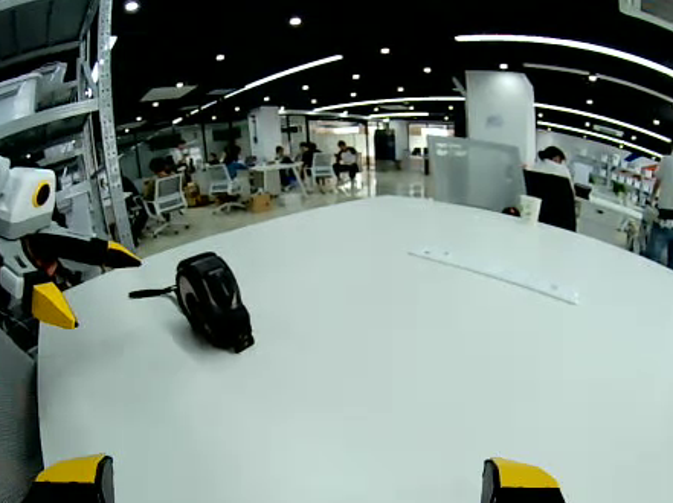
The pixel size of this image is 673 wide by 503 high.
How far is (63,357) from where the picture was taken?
26.8 centimetres

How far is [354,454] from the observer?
17.7 cm

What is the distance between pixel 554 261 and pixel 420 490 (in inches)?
21.89

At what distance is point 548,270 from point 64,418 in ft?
2.30

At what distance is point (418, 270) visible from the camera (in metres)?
0.48

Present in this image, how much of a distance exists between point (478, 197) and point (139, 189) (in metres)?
5.27

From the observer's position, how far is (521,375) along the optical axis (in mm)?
243

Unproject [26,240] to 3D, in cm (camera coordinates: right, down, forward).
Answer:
(-30.3, -2.9, 21.1)

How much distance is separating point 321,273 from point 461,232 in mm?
394

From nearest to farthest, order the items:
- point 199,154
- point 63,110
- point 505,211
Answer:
point 63,110
point 505,211
point 199,154

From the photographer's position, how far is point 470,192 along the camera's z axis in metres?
1.25

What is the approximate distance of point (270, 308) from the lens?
1.229 ft

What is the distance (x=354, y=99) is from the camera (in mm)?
5678

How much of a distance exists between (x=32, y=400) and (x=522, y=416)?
0.48 m

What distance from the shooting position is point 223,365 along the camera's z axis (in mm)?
270

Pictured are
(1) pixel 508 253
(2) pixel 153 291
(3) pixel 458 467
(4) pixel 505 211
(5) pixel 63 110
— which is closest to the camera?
(3) pixel 458 467

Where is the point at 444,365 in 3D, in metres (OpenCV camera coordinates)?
(0.099, 0.098, 0.266)

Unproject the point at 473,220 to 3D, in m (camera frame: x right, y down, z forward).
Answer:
(0.376, -0.095, 0.831)

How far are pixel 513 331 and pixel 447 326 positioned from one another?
80mm

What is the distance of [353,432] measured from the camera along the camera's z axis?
0.20 m

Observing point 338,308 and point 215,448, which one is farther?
point 338,308

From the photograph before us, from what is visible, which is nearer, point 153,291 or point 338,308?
point 338,308

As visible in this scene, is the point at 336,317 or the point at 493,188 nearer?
the point at 336,317
